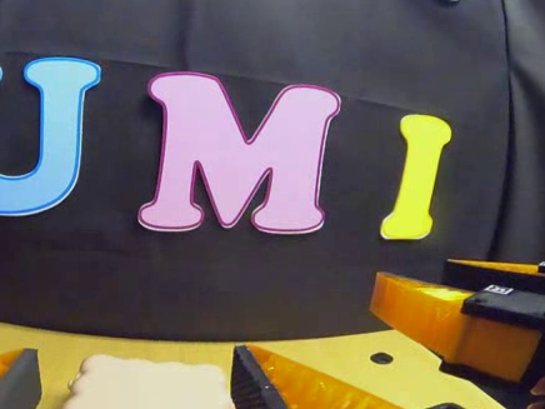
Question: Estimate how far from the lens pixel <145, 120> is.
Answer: The depth is 72.3 cm.

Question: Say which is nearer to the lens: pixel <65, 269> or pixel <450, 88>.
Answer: Pixel <65, 269>, by the look of it.

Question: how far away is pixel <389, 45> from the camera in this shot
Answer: About 84.5 cm from the camera.

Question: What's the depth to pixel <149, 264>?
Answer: Maybe 80.1 cm.

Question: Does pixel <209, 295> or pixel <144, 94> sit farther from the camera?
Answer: It would be pixel <209, 295>.

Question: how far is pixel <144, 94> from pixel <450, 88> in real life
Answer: Close to 74.3 cm.

